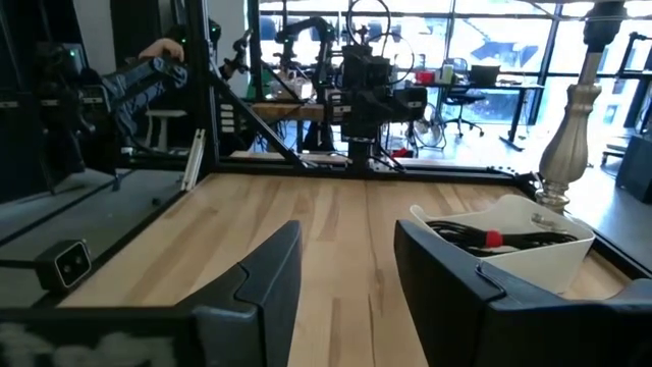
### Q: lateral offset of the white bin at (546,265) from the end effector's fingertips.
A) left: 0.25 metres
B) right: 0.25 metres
B)

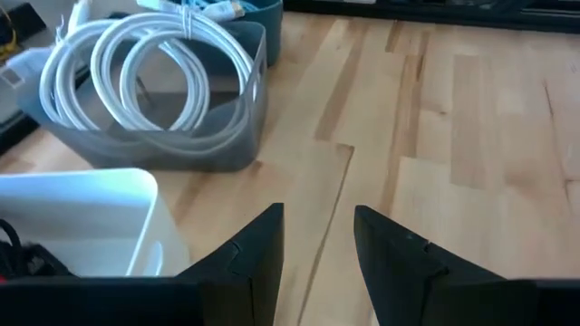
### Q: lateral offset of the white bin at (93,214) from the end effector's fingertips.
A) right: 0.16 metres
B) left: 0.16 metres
B)

